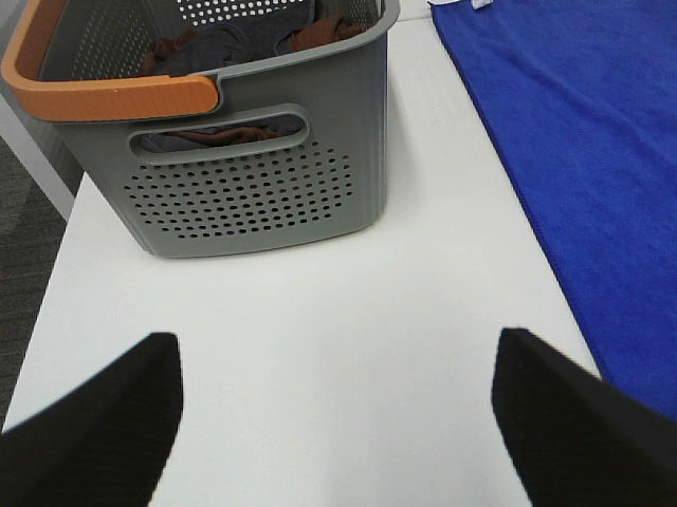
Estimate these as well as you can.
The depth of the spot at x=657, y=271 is 413 millimeters.
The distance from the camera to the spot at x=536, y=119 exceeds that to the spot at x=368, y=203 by 102 millimeters.
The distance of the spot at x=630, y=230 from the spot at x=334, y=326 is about 261 millimeters.
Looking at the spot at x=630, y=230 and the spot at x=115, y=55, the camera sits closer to the spot at x=630, y=230.
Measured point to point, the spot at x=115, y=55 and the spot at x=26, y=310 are 1030 millimeters apart.
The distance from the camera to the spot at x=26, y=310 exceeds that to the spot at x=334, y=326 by 902 millimeters.
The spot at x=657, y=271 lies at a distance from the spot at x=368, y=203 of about 233 millimeters.
